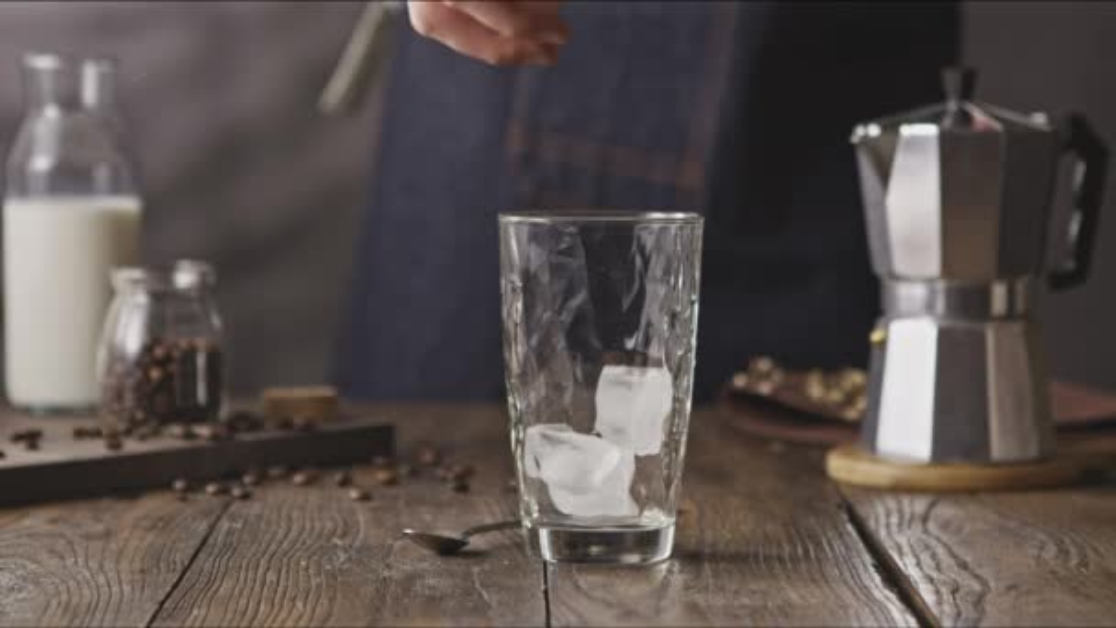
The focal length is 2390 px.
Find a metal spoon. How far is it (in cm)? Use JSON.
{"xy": [454, 538], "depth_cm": 106.1}
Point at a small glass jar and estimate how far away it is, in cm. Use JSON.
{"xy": [162, 347], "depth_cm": 133.5}
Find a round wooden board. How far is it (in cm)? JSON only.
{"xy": [951, 472], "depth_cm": 122.3}
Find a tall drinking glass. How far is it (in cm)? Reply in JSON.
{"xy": [599, 377], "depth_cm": 101.4}
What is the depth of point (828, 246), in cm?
171.2
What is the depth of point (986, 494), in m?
1.22
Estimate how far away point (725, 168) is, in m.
1.69
